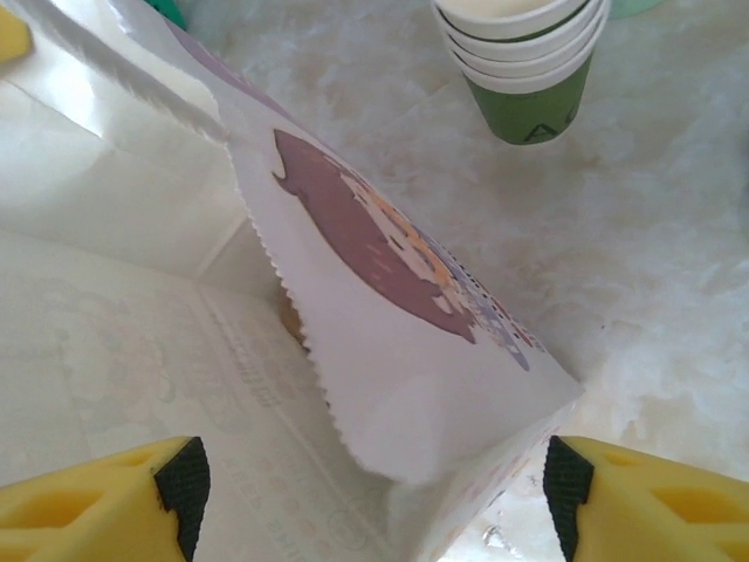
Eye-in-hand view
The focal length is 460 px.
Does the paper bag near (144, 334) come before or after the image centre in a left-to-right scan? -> Before
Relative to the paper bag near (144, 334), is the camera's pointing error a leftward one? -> No
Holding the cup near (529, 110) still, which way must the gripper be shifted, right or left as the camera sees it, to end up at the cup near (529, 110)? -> Right
